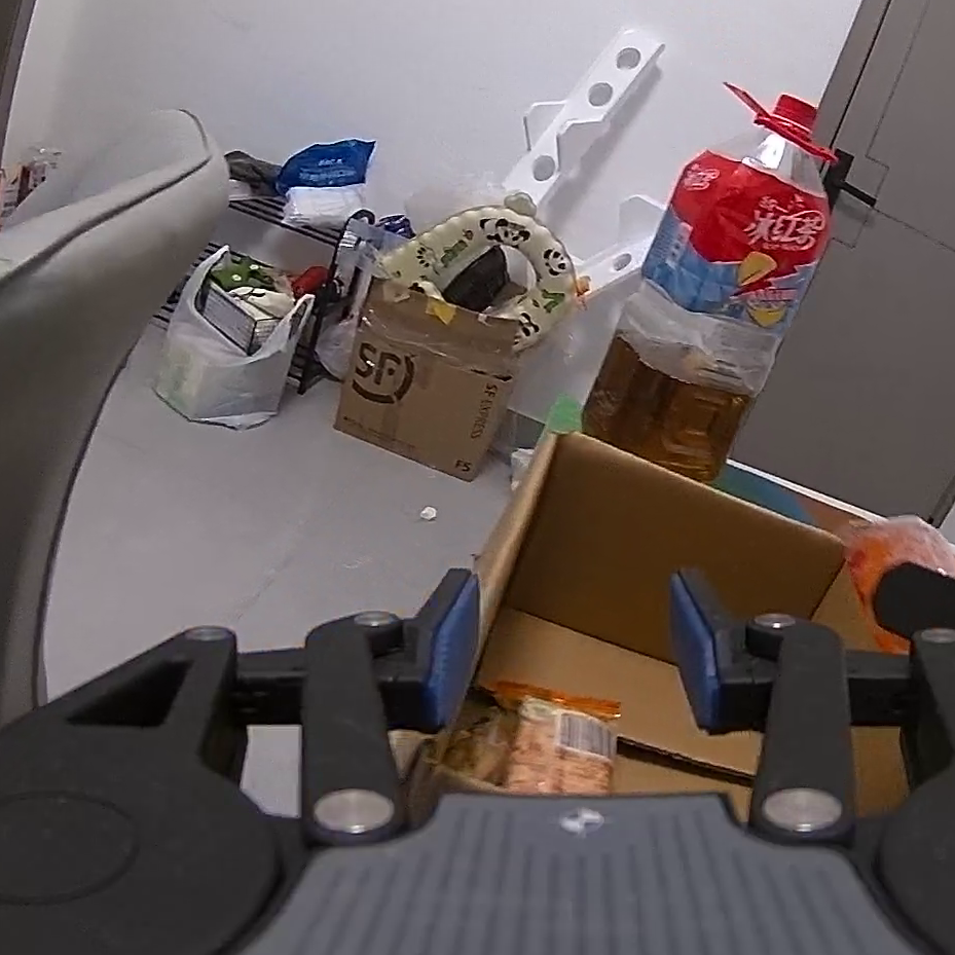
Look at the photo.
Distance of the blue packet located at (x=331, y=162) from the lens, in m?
1.849 m
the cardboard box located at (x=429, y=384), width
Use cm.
38.4 cm
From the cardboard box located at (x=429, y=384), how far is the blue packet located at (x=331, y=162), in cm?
65.8 cm
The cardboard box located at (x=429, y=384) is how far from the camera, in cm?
176.7 cm
